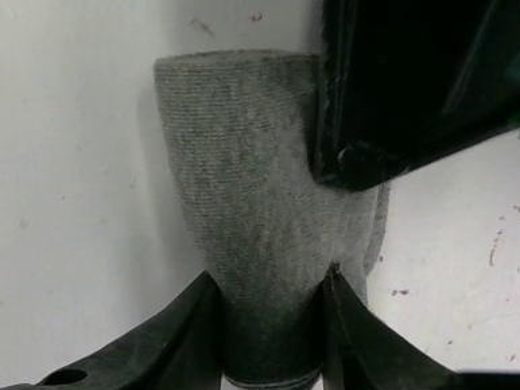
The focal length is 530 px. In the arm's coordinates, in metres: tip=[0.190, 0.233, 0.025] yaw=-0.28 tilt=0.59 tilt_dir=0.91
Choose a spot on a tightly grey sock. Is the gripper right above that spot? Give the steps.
Tightly grey sock: at (270, 229)
Going straight down, the gripper lands at: (272, 278)
Error right in the picture: about -0.005 m
Error up in the picture: about 0.026 m
Picture right, in the arm's axes = (cos(yaw), sin(yaw)) = (cos(-0.28), sin(-0.28)) = (0.961, -0.276)
Picture up, in the arm's axes = (-sin(yaw), cos(yaw)) = (0.276, 0.961)
Move = error right * picture right + error up * picture up = -0.005 * (0.961, -0.276) + 0.026 * (0.276, 0.961) = (0.002, 0.026) m
Target = tip + move = (0.190, 0.233) + (0.002, 0.026) = (0.192, 0.259) m
Distance to move = sqrt(0.002^2 + 0.026^2) = 0.026 m
Lined up (within 0.02 m)? 0.026 >= 0.02, so no
